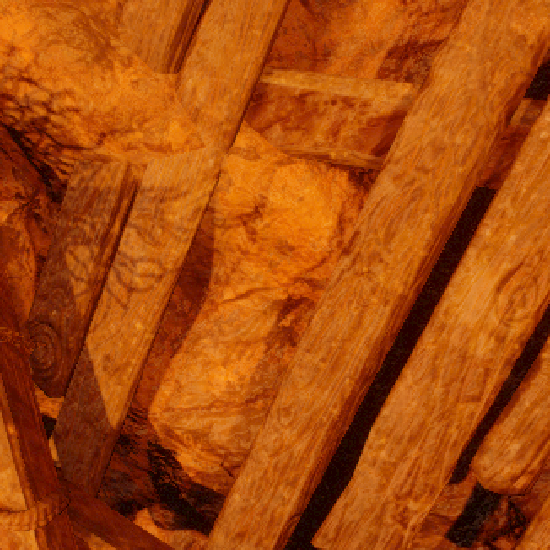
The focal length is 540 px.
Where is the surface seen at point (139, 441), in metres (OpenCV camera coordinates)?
(-0.55, 0.67, 2.05)

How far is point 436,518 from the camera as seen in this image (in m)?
1.92

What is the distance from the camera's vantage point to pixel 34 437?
1.64 metres

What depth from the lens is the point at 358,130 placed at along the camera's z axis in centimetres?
173

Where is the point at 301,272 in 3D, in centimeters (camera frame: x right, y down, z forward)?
(8, 0, 184)

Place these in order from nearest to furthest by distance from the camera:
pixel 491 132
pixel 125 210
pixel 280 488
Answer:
pixel 491 132 < pixel 280 488 < pixel 125 210

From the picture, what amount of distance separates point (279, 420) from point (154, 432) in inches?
23.4

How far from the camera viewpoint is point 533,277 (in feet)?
5.07

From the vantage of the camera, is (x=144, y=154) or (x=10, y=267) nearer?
(x=144, y=154)

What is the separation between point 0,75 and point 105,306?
2.66 feet

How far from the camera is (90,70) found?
67.3 inches

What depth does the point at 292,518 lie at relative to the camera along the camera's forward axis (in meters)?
1.71

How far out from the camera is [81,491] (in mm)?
1862

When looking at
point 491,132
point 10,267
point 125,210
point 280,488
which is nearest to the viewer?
point 491,132

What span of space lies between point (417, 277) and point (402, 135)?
0.40m

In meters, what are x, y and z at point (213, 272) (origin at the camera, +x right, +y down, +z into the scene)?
(-0.23, 0.00, 1.97)

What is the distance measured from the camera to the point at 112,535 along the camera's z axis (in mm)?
1709

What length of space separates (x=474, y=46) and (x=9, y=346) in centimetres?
161

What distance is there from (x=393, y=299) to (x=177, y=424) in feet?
3.06

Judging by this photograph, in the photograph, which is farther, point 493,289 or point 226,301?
point 226,301

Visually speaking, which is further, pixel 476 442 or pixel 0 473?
pixel 476 442

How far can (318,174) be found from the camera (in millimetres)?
1795

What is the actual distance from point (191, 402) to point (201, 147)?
91 cm
